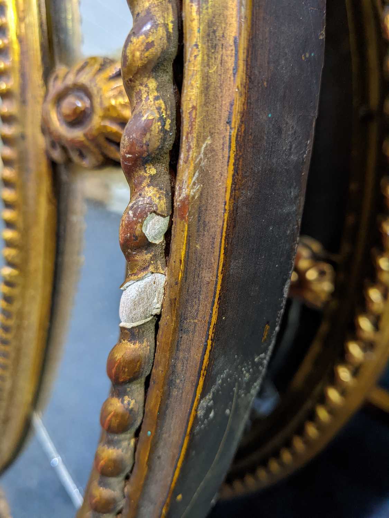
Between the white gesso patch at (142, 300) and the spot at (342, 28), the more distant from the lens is the spot at (342, 28).
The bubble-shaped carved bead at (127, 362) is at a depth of 13.8 cm.
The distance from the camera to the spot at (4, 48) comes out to 17.8 cm.
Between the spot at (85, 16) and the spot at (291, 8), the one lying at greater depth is the spot at (85, 16).
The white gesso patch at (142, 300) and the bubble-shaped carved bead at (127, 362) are 1.7 cm apart.
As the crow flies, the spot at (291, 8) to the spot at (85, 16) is 8.1 cm.
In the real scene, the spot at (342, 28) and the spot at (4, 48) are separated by 12.4 cm, point to point.
